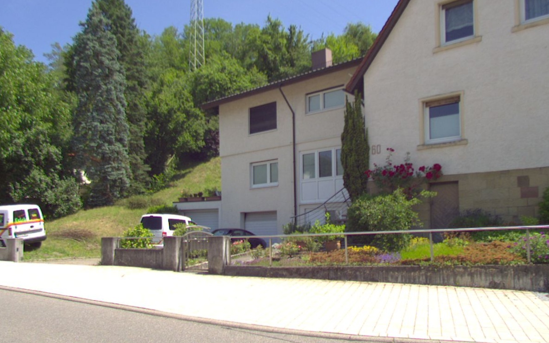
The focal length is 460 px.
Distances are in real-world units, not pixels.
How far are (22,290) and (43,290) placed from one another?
1.50 ft

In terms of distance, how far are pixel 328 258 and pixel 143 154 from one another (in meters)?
24.8

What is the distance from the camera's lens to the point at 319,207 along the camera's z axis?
64.6 feet

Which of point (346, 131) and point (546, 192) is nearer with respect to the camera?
point (546, 192)

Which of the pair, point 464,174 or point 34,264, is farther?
point 34,264

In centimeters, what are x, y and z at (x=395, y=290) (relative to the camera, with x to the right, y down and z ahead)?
(226, 217, 863)

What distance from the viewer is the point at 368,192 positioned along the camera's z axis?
15.1 metres

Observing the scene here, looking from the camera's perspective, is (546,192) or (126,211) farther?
(126,211)

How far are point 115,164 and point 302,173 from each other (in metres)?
14.1

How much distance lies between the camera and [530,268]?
870cm

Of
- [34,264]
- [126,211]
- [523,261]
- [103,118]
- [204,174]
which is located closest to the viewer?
[523,261]

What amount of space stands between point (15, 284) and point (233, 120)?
14.4m

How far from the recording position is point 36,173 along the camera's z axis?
89.0 ft

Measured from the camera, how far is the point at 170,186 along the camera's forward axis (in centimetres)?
3550

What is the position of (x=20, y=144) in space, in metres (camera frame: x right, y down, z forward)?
(-15.07, -1.55, 27.01)

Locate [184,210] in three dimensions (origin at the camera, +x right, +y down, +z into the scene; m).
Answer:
(-4.76, 2.01, 24.25)

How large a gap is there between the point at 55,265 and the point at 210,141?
25.6 metres

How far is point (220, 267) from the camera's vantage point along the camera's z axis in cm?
1095

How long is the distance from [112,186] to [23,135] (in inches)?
250

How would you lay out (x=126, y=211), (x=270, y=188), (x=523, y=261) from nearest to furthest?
(x=523, y=261) < (x=270, y=188) < (x=126, y=211)

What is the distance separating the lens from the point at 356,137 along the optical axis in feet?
50.5

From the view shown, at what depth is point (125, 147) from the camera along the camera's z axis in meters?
31.9

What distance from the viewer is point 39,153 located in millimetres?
27590
